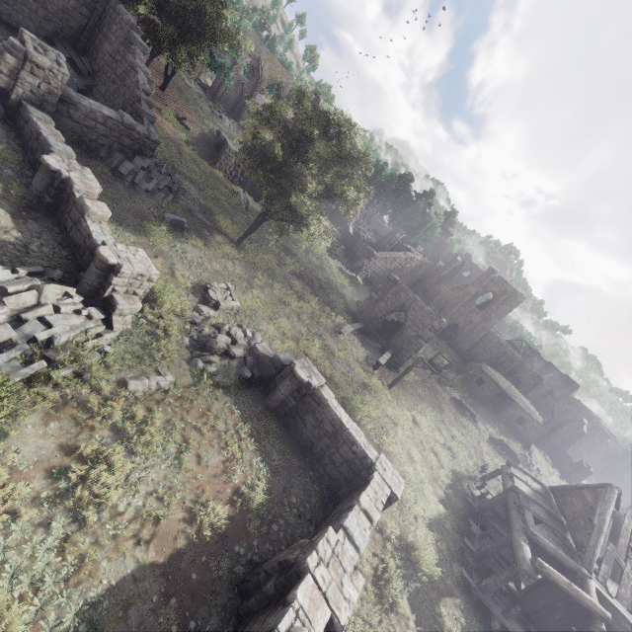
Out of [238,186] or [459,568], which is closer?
[459,568]

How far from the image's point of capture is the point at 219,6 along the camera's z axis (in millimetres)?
20219

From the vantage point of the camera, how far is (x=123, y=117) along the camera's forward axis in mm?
15414

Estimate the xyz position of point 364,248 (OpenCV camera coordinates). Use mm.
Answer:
(6313, -8736, 40812)

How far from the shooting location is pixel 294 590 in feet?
19.5

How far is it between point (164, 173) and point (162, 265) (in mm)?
8074

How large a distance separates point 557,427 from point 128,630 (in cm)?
4859

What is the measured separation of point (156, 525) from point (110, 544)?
1009 mm

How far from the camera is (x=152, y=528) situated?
278 inches

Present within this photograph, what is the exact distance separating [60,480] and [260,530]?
509 cm

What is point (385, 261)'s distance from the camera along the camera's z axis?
1588 inches

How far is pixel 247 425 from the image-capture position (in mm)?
11039

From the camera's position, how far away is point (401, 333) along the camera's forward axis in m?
25.8

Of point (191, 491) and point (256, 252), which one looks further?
point (256, 252)

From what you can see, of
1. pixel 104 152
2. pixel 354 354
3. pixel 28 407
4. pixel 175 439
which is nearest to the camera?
pixel 28 407

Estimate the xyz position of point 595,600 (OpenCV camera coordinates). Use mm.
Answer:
(10659, 10847, 12031)

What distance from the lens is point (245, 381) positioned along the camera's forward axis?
12430 millimetres

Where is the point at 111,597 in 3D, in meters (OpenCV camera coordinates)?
(-3.81, 5.25, 5.88)

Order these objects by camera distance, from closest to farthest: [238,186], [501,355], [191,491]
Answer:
1. [191,491]
2. [238,186]
3. [501,355]

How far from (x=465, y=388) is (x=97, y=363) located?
3543 centimetres

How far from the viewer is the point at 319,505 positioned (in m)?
11.0

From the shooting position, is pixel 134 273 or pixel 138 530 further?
pixel 134 273

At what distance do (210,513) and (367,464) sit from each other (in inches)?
215
